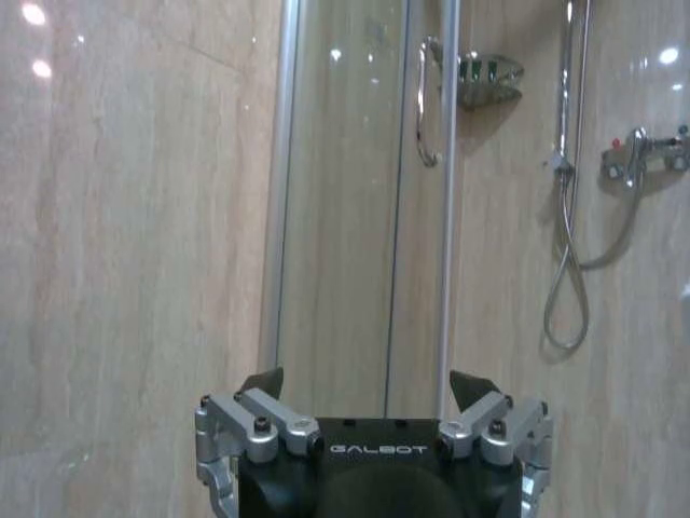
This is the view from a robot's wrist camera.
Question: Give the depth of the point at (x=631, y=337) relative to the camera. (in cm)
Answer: 102.1 centimeters

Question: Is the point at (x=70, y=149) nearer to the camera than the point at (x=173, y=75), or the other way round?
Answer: the point at (x=70, y=149)

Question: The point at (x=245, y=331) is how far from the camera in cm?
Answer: 83.7 centimeters

